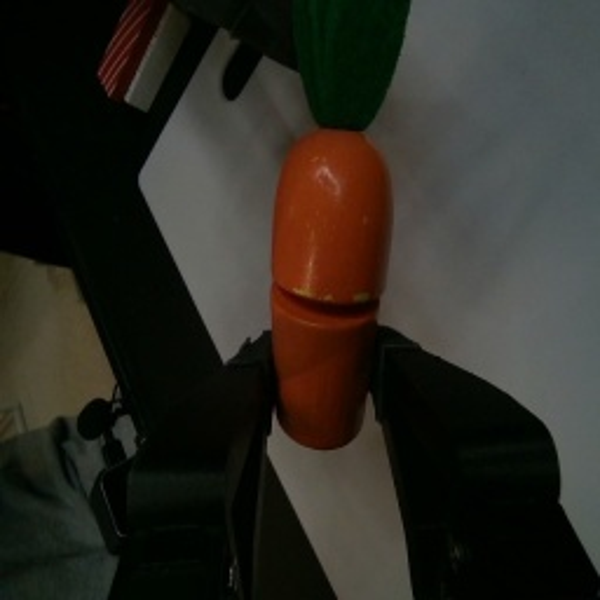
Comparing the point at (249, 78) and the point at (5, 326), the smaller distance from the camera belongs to the point at (249, 78).
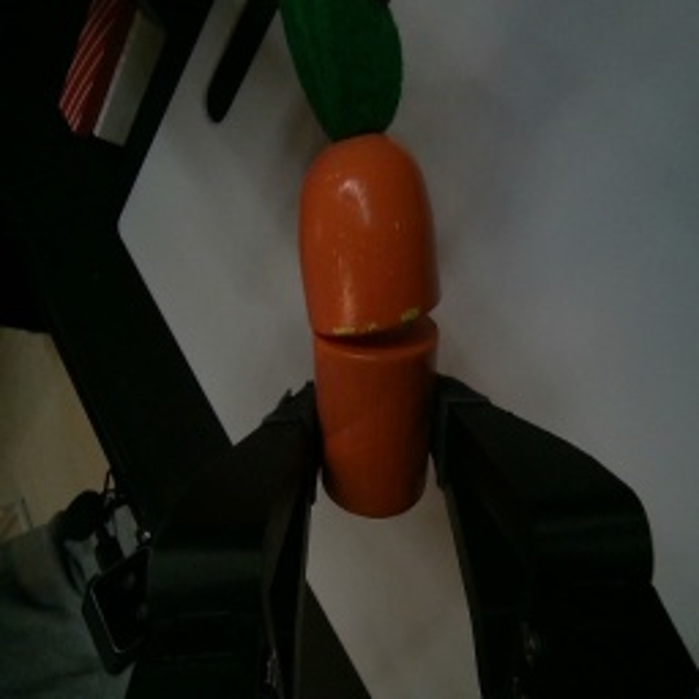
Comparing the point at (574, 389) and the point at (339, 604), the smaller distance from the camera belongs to the point at (574, 389).
